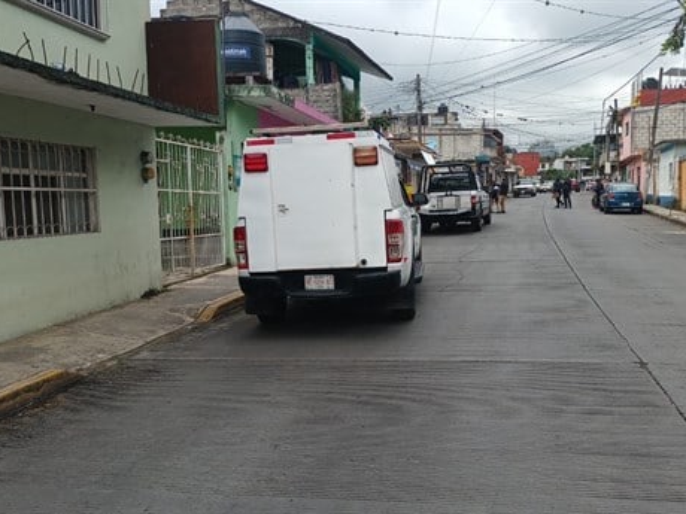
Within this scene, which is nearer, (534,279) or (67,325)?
(67,325)

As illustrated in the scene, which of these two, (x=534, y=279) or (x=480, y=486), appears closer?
(x=480, y=486)

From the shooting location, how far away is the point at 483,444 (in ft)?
16.3

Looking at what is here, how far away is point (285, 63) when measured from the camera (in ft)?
85.8

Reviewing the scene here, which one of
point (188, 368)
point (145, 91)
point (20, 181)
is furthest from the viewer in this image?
point (145, 91)

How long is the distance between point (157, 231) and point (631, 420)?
8505 millimetres

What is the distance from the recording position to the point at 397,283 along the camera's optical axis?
8693mm

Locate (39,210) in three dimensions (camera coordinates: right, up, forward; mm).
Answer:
(-3638, 554, 9191)

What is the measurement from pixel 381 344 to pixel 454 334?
0.92 metres

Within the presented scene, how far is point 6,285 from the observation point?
8.35 meters

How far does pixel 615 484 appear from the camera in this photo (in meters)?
4.24

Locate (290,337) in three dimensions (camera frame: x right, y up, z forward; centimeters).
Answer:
(-62, -94, 887)

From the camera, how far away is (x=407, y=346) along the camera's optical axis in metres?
8.05

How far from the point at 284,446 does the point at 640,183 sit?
50853 mm

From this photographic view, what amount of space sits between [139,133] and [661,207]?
32170 millimetres

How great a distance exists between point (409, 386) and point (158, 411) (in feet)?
6.76

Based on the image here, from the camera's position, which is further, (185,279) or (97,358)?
(185,279)

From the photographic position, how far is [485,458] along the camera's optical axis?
471cm

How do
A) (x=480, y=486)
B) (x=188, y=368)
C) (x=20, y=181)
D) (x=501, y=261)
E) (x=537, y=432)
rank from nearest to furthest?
(x=480, y=486) → (x=537, y=432) → (x=188, y=368) → (x=20, y=181) → (x=501, y=261)

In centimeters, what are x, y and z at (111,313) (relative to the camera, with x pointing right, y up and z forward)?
(-308, -75, 1018)

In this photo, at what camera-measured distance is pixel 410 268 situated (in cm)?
945

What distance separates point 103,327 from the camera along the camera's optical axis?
931cm

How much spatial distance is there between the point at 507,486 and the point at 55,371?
177 inches
